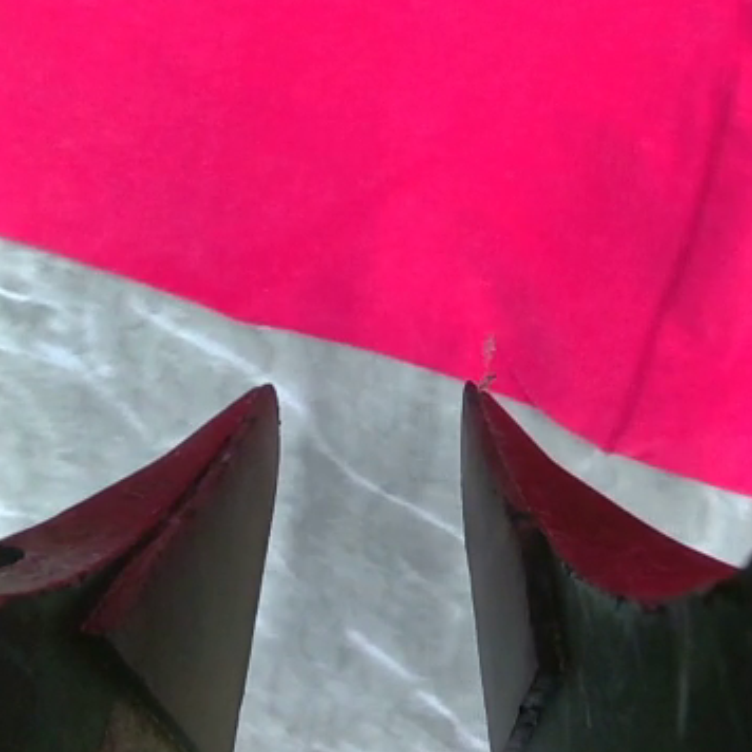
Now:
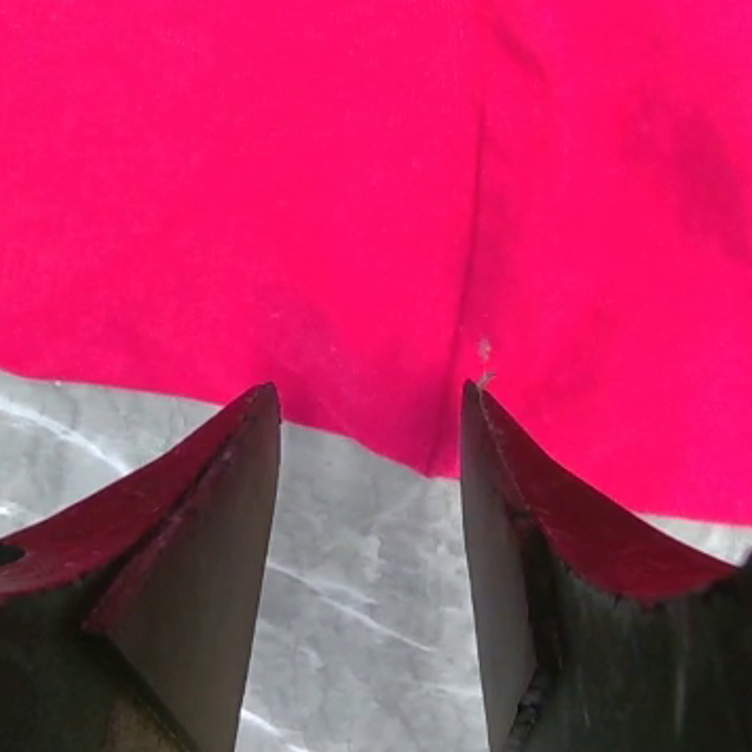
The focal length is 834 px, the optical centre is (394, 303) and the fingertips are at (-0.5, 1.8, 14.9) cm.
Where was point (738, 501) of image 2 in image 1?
out of view
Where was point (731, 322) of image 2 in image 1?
out of view
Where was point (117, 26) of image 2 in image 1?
out of view
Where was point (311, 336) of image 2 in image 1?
[514, 307]
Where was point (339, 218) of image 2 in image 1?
[561, 194]
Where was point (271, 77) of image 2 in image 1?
[519, 50]
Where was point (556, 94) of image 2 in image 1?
out of view
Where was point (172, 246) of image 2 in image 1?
[393, 207]
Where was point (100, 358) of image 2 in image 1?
[306, 308]
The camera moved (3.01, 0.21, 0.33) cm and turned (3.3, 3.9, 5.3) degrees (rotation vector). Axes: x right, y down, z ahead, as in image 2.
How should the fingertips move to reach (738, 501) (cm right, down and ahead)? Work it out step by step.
In image 1: out of view, so can't triangulate
Depth by eye ~ 19.0 cm
Right of the camera = (x - centre x) * depth / focal length = (738 - 394) * 19.0 / 834 = 7.8 cm
Down from the camera = (y - centre y) * depth / focal length = (501 - 303) * 19.0 / 834 = 4.5 cm
From the fingertips = (right, down, depth) - fingertips = (7.8, 4.5, 19.0) - (-0.5, 1.8, 14.9) = (8.3, 2.7, 4.1) cm
Is that point where the fingertips would close? no
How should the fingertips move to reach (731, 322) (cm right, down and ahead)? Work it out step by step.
In image 1: out of view, so can't triangulate
Depth by eye ~ 17.1 cm
Right of the camera = (x - centre x) * depth / focal length = (731 - 394) * 17.1 / 834 = 6.9 cm
Down from the camera = (y - centre y) * depth / focal length = (322 - 303) * 17.1 / 834 = 0.4 cm
From the fingertips = (right, down, depth) - fingertips = (6.9, 0.4, 17.1) - (-0.5, 1.8, 14.9) = (7.4, -1.4, 2.2) cm
Is that point where the fingertips would close? no
